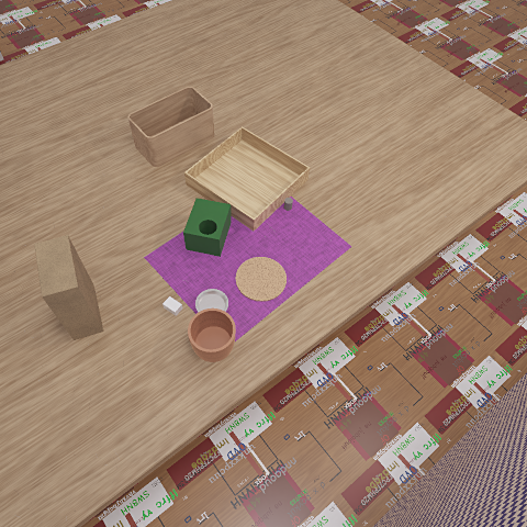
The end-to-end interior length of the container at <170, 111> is 169 mm.
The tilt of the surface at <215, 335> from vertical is 90°.
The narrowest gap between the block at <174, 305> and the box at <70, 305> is 115 mm.
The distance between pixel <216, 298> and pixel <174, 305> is 83 mm.
